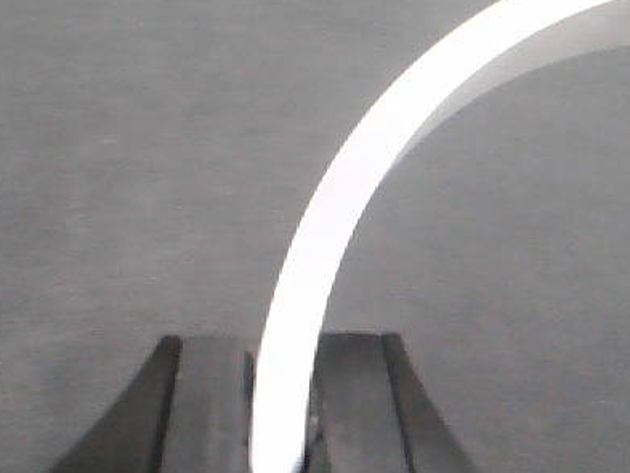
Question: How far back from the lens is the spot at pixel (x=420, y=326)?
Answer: In camera coordinates, the spot at pixel (x=420, y=326) has a depth of 46.5cm.

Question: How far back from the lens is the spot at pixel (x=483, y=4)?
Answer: In camera coordinates, the spot at pixel (x=483, y=4) has a depth of 80.3cm.

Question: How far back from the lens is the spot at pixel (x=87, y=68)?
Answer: In camera coordinates, the spot at pixel (x=87, y=68) has a depth of 62.9cm.

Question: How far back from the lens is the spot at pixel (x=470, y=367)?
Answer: In camera coordinates, the spot at pixel (x=470, y=367) has a depth of 44.7cm.

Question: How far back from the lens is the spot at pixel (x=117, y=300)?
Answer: In camera coordinates, the spot at pixel (x=117, y=300) has a depth of 44.8cm.

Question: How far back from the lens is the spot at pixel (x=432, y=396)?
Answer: In camera coordinates, the spot at pixel (x=432, y=396) has a depth of 42.8cm.

